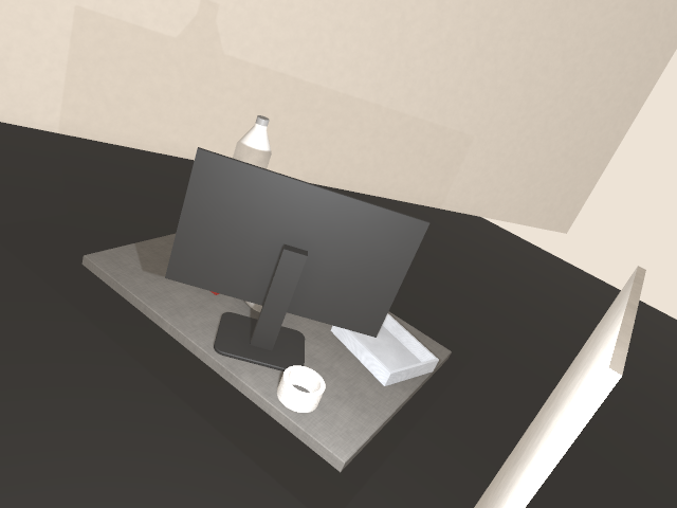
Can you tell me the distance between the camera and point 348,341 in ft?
4.852

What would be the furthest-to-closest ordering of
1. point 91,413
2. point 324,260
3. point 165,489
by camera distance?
point 91,413
point 165,489
point 324,260

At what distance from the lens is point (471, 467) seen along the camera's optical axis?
7.864 ft

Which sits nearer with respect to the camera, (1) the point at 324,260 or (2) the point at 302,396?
(2) the point at 302,396

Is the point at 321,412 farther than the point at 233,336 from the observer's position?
No

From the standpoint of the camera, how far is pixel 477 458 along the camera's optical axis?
2.459 m

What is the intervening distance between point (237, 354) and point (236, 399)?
104.1 cm

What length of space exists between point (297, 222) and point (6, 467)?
123.2cm

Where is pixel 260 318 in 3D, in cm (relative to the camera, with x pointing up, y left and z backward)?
(-14.9, 18.1, -129.9)

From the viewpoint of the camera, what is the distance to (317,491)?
6.545 feet

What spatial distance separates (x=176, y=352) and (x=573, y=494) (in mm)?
1834

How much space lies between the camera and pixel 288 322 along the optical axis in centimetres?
149.1

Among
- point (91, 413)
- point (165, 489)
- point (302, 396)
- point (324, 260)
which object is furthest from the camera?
point (91, 413)

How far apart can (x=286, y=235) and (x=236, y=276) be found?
156mm

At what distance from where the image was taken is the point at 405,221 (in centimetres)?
123.2

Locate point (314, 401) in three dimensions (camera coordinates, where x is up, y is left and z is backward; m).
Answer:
(-0.318, 0.052, -1.206)

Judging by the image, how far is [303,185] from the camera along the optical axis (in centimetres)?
118.4

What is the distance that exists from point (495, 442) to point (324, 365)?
155.4 cm

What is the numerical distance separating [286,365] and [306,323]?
0.724 feet

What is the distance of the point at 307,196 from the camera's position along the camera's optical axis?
119.5cm

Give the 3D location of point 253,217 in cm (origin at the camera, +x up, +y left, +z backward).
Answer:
(7.9, 18.5, -121.2)

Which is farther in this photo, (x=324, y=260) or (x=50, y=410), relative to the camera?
(x=50, y=410)

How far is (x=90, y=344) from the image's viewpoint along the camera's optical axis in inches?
87.51
